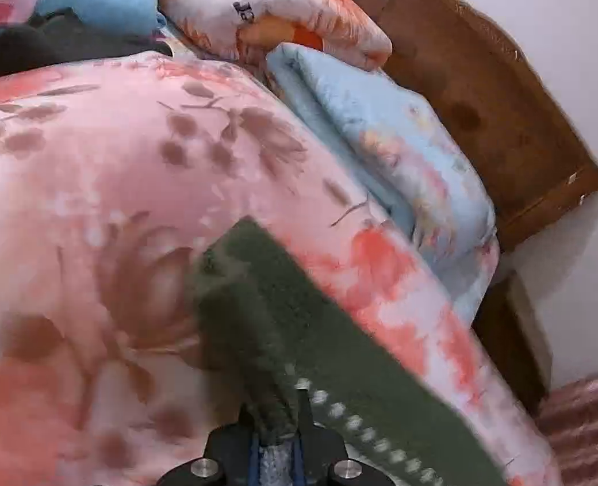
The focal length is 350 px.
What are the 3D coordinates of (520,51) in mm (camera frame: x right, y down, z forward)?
(935, -859, 1123)

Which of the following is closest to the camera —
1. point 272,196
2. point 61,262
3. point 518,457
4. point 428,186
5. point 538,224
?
point 61,262

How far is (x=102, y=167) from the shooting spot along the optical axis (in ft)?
0.36

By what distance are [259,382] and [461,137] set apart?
58.28 inches

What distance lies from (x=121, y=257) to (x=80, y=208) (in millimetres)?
22

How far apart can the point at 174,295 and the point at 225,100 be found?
0.12m

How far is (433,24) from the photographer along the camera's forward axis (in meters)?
1.27

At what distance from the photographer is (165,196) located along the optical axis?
0.12 m

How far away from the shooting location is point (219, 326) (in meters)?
0.10

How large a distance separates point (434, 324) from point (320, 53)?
0.60 metres

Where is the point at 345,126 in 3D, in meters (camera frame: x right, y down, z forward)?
(0.077, -0.191, 0.551)

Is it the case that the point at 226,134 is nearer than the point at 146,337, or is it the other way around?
the point at 146,337

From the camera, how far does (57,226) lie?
3.52 inches

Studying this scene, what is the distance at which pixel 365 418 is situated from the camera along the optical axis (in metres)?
0.12

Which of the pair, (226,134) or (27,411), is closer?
(27,411)

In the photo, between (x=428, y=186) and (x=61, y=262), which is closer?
(x=61, y=262)

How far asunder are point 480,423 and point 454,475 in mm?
57

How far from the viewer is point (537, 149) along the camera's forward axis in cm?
115.9

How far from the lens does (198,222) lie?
0.413 ft

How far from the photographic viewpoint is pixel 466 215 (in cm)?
65.4

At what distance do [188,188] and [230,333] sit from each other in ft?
0.21

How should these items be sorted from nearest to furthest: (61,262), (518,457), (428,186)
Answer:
(61,262) < (518,457) < (428,186)

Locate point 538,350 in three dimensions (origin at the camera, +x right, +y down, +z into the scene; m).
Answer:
(0.982, 0.380, 1.143)
